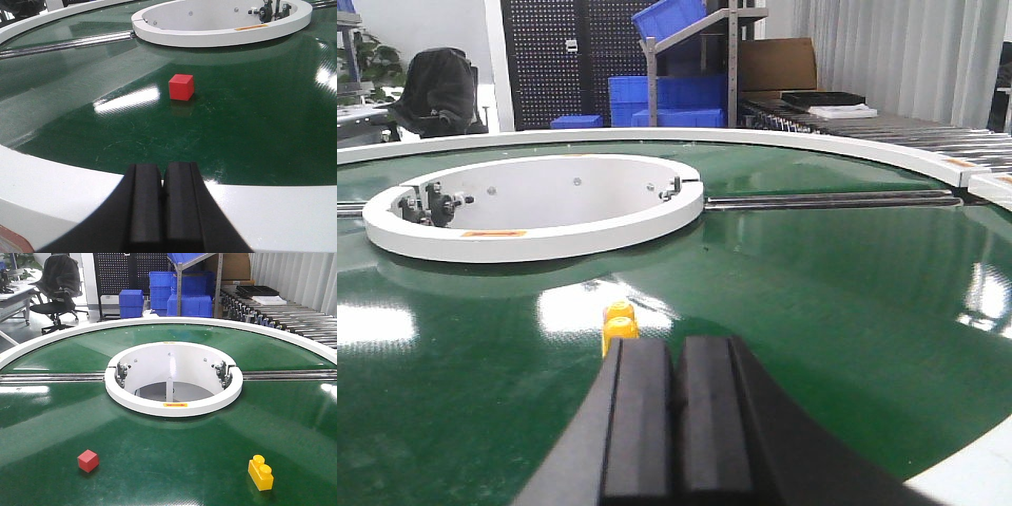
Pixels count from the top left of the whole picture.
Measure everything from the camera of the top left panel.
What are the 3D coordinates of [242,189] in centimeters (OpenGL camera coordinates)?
(7.3, -6.8, -23.7)

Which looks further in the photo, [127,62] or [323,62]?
[127,62]

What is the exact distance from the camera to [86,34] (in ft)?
3.263

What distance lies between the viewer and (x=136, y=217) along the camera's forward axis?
82mm

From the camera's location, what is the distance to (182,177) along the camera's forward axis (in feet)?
0.330

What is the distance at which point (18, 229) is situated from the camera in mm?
274

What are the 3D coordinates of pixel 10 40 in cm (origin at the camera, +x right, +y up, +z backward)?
(-60.0, 29.6, -103.7)

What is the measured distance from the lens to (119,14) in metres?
1.287

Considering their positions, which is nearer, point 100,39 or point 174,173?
point 174,173

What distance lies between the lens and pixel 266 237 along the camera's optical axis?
0.201m

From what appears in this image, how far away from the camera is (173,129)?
39.0 centimetres

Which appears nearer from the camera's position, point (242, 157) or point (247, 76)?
point (242, 157)

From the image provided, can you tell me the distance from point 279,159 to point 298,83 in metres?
0.218

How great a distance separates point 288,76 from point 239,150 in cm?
24.9

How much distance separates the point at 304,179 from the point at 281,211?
0.283 feet

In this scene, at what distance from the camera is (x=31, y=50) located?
868mm

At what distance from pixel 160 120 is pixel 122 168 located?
0.382 ft

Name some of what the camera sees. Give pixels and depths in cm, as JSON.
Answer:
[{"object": "red cube", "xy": [181, 87], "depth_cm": 45.3}]
